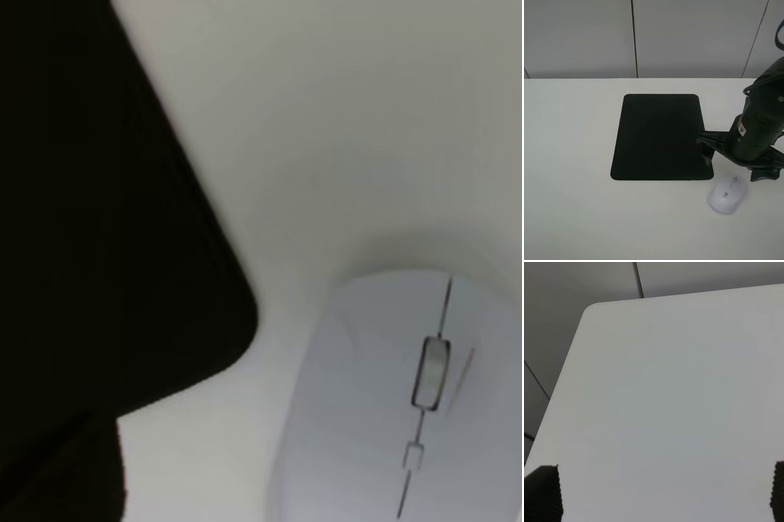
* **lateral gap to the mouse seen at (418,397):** Right by 2.1 cm.
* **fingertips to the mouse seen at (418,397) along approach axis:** 3.4 cm.
